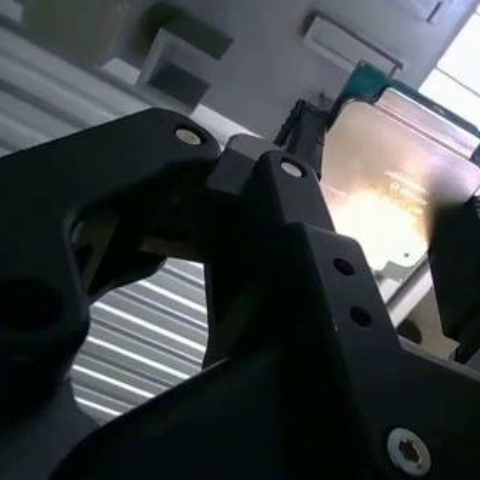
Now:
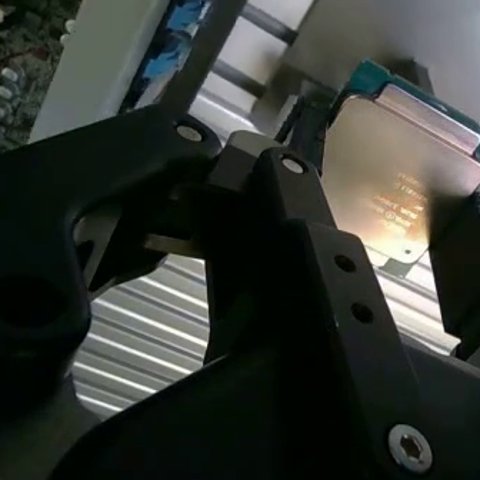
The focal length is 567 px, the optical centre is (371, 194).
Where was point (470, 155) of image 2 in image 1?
moved
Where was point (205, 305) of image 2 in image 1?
hidden
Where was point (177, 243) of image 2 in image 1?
on the gripper
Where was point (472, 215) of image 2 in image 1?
on the gripper
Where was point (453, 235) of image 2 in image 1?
on the gripper
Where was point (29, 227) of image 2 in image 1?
on the gripper
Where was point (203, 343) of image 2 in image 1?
hidden
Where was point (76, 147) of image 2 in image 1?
on the gripper
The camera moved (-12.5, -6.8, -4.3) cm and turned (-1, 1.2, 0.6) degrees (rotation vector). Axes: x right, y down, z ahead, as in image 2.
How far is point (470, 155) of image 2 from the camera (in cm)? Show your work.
Match in image 1: it moved, so can't triangulate
Depth by eye ~ 14.2 cm
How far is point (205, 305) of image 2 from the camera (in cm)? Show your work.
Match in image 1: hidden, so can't triangulate
Depth by eye ~ 44.2 cm
